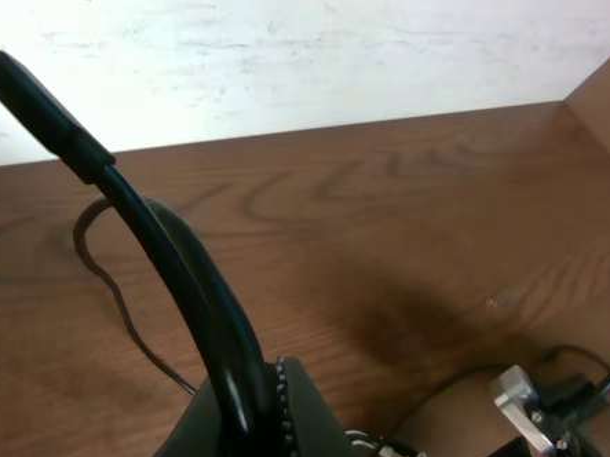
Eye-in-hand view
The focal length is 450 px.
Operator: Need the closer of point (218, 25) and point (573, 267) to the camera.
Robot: point (218, 25)
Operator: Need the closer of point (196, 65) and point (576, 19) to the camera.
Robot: point (196, 65)
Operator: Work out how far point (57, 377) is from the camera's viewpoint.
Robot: 34.5 cm
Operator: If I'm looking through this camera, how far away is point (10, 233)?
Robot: 38.9 cm
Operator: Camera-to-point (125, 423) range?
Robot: 34.9 cm
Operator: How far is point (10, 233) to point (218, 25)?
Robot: 27.4 cm
